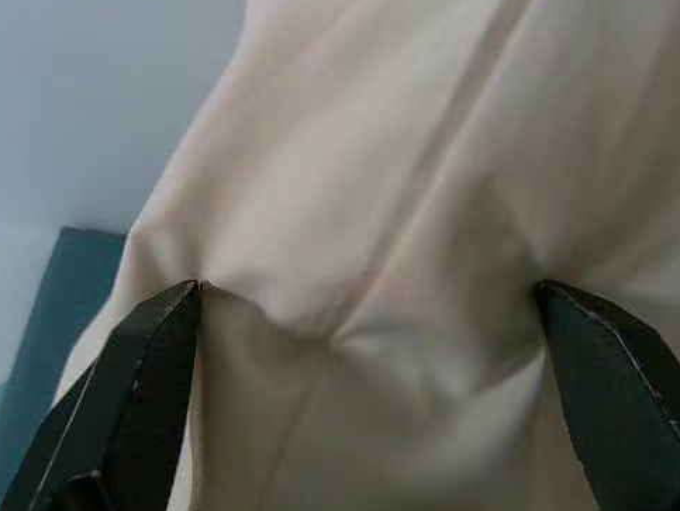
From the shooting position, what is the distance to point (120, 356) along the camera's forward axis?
0.078 m

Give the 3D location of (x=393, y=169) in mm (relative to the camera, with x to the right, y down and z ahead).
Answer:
(9, -14, 92)

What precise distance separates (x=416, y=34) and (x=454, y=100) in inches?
0.48

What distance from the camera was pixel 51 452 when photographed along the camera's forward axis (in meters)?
0.066

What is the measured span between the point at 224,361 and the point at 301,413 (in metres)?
0.017

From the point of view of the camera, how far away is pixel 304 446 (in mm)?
108

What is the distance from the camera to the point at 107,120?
2.450 feet

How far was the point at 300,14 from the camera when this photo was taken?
0.099 m

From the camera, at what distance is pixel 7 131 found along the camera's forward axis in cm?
76.0

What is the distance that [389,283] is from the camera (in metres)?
0.097

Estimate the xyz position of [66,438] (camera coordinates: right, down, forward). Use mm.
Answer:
(-32, 22, 67)

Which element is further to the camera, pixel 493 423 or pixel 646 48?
pixel 493 423

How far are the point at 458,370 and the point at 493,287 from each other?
0.055 ft

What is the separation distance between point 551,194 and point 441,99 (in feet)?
0.098

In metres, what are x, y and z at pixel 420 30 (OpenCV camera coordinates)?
(0.012, -0.035, 0.087)

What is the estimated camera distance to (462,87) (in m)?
0.085

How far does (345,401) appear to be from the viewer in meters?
0.106

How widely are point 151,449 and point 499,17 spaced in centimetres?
7.9

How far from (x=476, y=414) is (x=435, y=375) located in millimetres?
18
